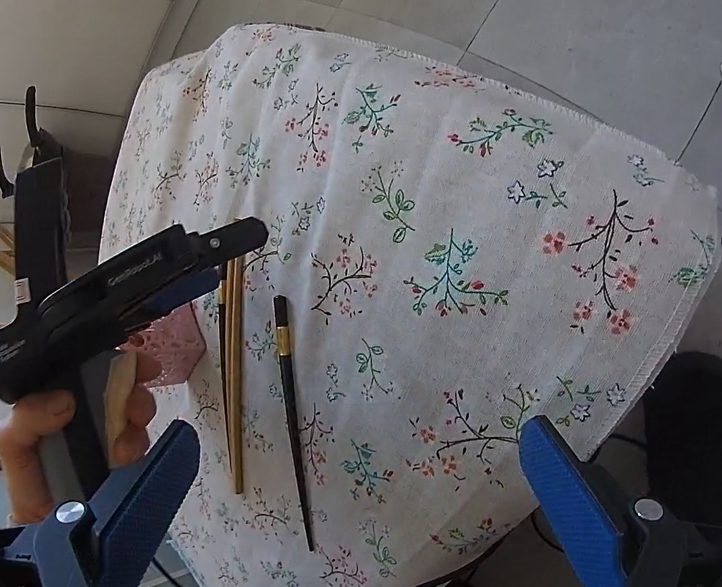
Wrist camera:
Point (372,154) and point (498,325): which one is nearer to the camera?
That's point (498,325).
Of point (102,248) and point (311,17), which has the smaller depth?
The closer one is point (102,248).
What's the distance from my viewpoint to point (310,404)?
That's 27.5 centimeters.
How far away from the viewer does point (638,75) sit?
Maybe 33.3 centimeters.
